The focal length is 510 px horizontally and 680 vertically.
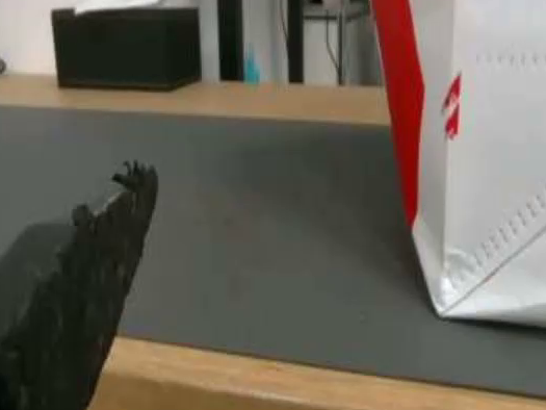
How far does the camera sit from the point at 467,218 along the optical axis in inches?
9.82

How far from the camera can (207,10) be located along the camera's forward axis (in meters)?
1.116

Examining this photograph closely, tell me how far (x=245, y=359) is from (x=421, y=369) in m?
0.088

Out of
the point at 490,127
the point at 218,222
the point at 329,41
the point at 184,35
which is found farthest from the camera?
the point at 329,41

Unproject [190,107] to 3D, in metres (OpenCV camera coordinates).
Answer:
(-0.111, -0.101, 0.708)

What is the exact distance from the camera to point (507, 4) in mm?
223

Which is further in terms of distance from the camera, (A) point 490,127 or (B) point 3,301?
(A) point 490,127

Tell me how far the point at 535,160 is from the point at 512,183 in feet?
0.044

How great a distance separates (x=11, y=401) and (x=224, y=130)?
20.26 inches

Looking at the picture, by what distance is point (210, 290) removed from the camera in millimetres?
306

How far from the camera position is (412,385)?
23.7 cm

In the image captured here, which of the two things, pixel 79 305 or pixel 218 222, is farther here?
pixel 218 222

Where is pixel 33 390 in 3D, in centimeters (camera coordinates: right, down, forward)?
(-3.7, 2.2, 8.3)

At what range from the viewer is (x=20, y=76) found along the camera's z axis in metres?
0.987

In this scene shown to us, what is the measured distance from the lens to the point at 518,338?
25.3cm

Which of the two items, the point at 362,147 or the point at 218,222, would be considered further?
the point at 362,147

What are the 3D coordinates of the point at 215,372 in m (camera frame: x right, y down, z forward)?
(-0.028, 0.062, 0.256)

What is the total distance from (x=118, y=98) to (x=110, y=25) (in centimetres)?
9.4

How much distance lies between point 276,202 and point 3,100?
56.0 centimetres

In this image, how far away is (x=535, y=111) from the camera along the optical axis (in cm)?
22.6

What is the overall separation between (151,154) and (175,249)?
18.2 cm

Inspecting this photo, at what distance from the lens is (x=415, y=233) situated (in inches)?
11.09

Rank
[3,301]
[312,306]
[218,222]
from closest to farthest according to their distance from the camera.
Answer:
[3,301]
[312,306]
[218,222]
